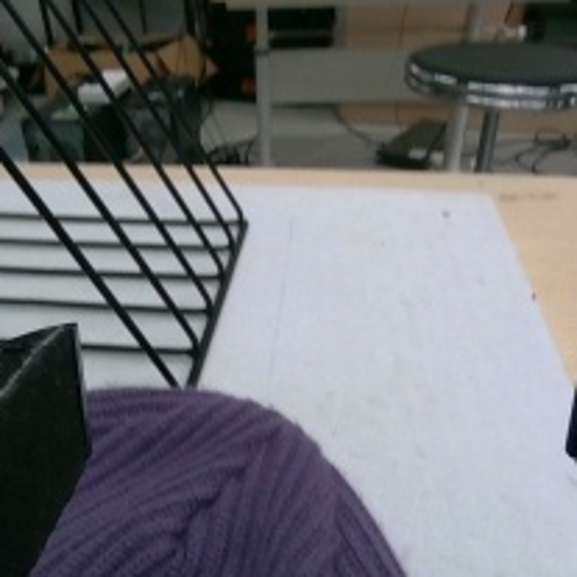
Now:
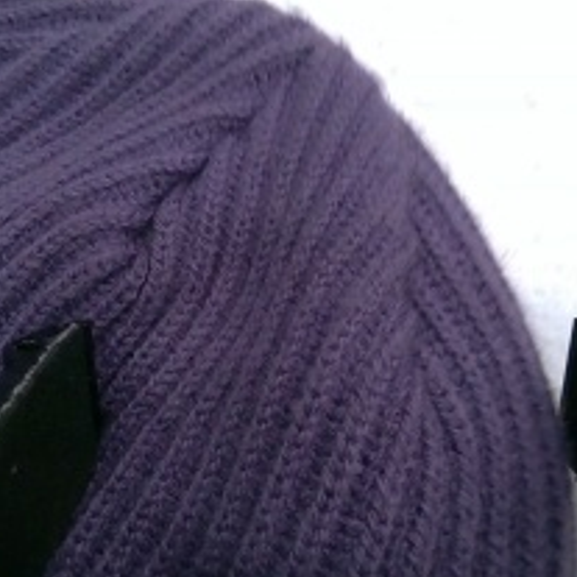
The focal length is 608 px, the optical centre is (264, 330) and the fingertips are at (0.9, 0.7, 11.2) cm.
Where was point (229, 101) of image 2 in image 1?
[232, 458]
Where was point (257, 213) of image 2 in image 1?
[249, 523]
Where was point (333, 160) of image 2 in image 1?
[291, 491]
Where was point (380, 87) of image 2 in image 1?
[320, 449]
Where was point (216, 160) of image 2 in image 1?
[224, 492]
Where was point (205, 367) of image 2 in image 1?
out of view
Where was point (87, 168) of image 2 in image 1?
[151, 497]
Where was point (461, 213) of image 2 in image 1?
[369, 522]
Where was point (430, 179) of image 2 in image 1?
[350, 502]
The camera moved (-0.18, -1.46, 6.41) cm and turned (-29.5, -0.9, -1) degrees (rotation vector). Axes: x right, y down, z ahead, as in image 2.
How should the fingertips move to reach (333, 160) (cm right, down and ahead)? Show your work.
In image 1: (291, 491)
Lens distortion: small
Without the rotation = (291, 491) rotated by (29.5, 0.9, 1) degrees = (301, 171)
Disparity in x = 301 − 333 = -32 px
Pixels from centre = 301 − 264 = 37 px
Depth = (focal length × move right − pixels from centre × move ahead) / disparity = (608 × (-0.18) − 37 × 6.41) / (-32) = (-109.44 − 237.17) / (-32) = -346.61 / (-32) = 10.8 cm
Right of the camera = (x − centre x) × depth / focal length = (333 − 264) × 10.8 / 608 = 1.2 cm
Down from the camera = (y − centre y) × depth / focal length = (160 − 330) × 10.8 / 608 = -3.0 cm
Offset = (right, down, depth) − fingertips = (1.2, -3.0, 10.8) − (0.9, 0.7, 11.2) = (0.3, -3.7, -0.4) cm
Between the fingers? no
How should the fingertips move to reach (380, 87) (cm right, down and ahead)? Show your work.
In image 1: (320, 449)
Lens distortion: small
Without the rotation = (320, 449) rotated by (29.5, 0.9, 1) degrees = (333, 129)
Disparity in x = 333 − 380 = -47 px
Pixels from centre = 333 − 264 = 69 px
Depth = (focal length × move right − pixels from centre × move ahead) / disparity = (608 × (-0.18) − 69 × 6.41) / (-47) = (-109.44 − 442.29) / (-47) = -551.73 / (-47) = 11.7 cm
Right of the camera = (x − centre x) × depth / focal length = (380 − 264) × 11.7 / 608 = 2.2 cm
Down from the camera = (y − centre y) × depth / focal length = (87 − 330) × 11.7 / 608 = -4.7 cm
Offset = (right, down, depth) − fingertips = (2.2, -4.7, 11.7) − (0.9, 0.7, 11.2) = (1.3, -5.4, 0.5) cm
Between the fingers? no
